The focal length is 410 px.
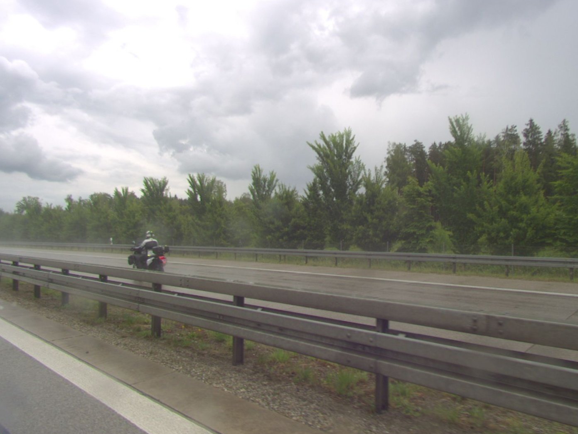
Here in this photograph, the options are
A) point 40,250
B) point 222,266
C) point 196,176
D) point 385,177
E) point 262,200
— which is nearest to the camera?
point 222,266

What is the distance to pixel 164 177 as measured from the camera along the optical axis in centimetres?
3978

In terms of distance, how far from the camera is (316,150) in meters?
24.7

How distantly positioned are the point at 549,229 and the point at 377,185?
27.6 ft

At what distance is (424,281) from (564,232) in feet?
23.1

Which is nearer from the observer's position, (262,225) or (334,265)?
(334,265)

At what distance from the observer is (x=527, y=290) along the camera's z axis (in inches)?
426

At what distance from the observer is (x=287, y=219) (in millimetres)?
26806

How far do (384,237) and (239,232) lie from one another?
12.2 m

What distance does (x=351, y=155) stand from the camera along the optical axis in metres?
24.2

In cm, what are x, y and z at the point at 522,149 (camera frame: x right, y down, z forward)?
(987, -278, 1680)

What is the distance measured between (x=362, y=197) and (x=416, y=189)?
2806 millimetres

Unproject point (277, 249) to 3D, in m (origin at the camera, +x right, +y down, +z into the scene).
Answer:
(-0.69, 1.99, 26.75)

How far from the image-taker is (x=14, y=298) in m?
10.5

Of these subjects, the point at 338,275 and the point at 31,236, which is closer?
the point at 338,275

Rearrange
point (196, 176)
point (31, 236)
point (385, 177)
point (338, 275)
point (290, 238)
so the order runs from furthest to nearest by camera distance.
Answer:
1. point (31, 236)
2. point (196, 176)
3. point (290, 238)
4. point (385, 177)
5. point (338, 275)

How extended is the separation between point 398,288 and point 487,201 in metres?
8.50

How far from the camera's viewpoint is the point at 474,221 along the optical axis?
18.2 metres

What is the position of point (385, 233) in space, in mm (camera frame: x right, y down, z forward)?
(5143, 865, 21609)

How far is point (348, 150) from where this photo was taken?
24104mm

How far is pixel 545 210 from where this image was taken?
51.6 feet

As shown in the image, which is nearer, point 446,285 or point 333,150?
point 446,285

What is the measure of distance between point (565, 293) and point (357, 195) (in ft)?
43.9
